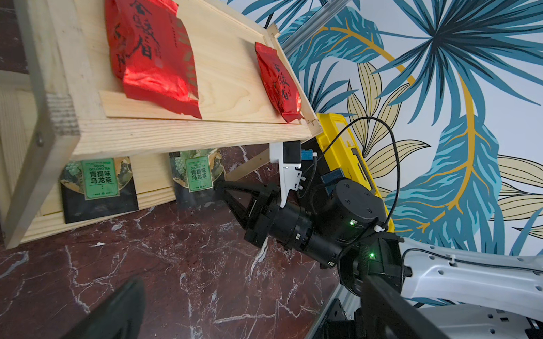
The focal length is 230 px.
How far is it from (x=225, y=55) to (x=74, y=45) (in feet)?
0.499

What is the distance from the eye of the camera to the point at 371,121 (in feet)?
2.451

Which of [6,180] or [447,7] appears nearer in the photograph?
[6,180]

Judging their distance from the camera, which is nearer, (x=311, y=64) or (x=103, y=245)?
(x=103, y=245)

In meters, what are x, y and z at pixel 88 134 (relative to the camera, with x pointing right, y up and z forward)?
(-0.093, 0.017, 0.108)

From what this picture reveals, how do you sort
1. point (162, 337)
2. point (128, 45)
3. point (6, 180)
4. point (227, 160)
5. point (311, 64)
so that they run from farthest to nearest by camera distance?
1. point (311, 64)
2. point (227, 160)
3. point (162, 337)
4. point (6, 180)
5. point (128, 45)

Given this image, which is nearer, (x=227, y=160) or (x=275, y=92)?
(x=275, y=92)

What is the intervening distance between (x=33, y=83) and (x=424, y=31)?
2.726 ft

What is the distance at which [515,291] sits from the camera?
30.5 centimetres

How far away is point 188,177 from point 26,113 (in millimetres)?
210

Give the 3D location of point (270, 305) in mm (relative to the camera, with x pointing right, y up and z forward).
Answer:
(-4, -246, 458)

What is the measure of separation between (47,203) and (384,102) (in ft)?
2.608

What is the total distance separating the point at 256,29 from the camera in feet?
1.088

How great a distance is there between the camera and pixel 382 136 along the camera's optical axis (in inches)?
28.92

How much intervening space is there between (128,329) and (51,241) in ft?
0.803

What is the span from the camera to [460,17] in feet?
2.000

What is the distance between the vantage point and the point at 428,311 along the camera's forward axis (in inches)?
16.80

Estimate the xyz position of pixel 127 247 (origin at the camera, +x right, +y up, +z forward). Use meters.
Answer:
(-0.191, -0.097, 0.293)

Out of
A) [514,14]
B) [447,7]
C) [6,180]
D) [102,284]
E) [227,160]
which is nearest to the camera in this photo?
[6,180]

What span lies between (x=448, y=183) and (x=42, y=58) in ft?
2.680

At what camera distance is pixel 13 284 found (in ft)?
0.671

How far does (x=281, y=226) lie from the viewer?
334 mm

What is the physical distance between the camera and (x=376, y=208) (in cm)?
30.0
